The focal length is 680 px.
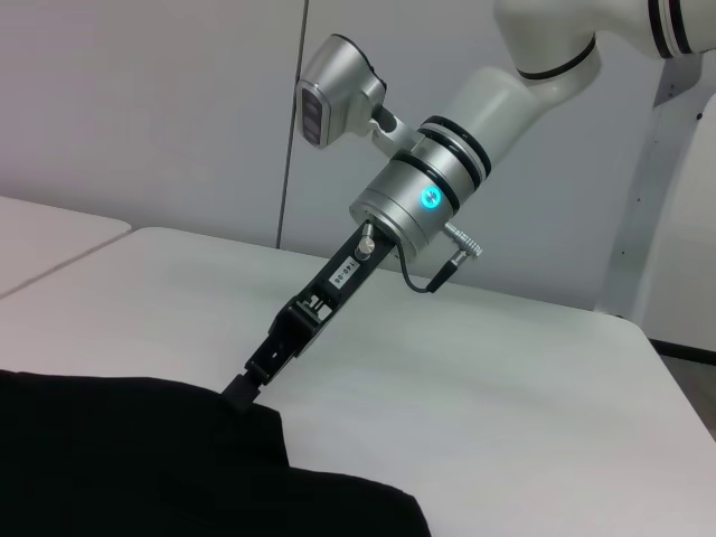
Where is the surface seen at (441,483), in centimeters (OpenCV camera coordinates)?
(5.5, 12.9, 41.6)

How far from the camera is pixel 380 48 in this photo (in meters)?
0.760

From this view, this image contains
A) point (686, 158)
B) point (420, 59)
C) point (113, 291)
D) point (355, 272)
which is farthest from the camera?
point (686, 158)

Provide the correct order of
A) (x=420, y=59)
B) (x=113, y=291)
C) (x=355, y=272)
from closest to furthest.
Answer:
(x=355, y=272)
(x=113, y=291)
(x=420, y=59)

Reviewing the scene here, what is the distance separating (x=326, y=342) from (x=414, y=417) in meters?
0.127

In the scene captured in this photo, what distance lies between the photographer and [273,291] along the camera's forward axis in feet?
2.249

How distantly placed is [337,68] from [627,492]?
32.9 cm

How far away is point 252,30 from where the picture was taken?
0.773 meters

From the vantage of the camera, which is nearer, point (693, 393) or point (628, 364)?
point (628, 364)

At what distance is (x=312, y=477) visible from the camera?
384 mm

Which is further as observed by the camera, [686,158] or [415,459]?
[686,158]

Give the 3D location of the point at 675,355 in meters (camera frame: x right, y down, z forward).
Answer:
(1.053, 0.269, 2.232)

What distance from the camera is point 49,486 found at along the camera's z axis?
353 mm

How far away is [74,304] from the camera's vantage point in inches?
22.85

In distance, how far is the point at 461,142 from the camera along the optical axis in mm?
436

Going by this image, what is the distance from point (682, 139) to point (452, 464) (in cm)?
172.3

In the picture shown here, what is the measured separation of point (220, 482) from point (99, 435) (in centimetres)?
8.1

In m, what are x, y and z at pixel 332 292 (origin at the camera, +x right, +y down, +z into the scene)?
(-0.011, 0.012, 0.419)

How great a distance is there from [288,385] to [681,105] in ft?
5.611

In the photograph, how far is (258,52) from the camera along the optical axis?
0.779 metres

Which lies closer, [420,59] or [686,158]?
[420,59]

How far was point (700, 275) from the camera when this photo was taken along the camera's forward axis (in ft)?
6.569

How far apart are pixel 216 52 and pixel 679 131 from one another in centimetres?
150.3
